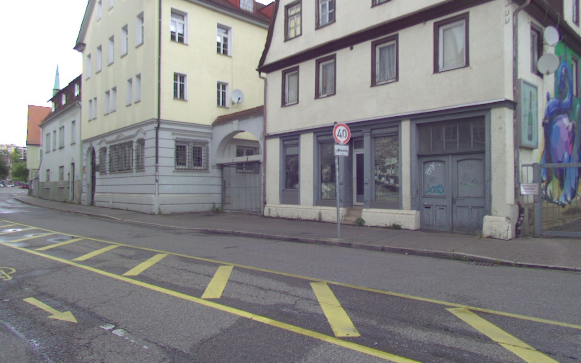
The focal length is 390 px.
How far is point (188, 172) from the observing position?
2010 cm

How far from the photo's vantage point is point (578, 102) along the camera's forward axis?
15152 mm

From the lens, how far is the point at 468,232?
1143cm

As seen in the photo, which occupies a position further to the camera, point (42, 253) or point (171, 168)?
point (171, 168)

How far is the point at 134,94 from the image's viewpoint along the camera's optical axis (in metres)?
20.4

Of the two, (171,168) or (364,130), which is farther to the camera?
(171,168)

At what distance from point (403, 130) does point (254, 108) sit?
8.29 m

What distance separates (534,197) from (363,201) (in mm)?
5391

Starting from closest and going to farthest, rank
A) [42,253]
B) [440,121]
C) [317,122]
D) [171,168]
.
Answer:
[42,253] → [440,121] → [317,122] → [171,168]

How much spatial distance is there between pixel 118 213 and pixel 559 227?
19079 millimetres

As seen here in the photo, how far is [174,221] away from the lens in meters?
16.7

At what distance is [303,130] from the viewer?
15.8 meters

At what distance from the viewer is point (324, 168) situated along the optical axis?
1550 cm

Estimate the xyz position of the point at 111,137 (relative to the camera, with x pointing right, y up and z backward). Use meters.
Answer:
(-10.63, 2.56, -23.05)

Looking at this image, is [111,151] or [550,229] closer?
[550,229]

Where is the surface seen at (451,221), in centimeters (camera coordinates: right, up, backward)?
(483, -116, -1179)

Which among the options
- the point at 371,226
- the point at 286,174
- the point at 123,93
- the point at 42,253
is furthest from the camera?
the point at 123,93

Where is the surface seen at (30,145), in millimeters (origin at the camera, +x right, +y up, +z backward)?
(-35508, 4859, -52888)

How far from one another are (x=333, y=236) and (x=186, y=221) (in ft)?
25.4

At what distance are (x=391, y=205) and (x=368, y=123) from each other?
9.46ft

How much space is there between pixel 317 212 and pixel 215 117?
29.3 feet

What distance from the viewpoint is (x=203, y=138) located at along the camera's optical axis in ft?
67.9

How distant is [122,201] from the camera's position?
2148 centimetres
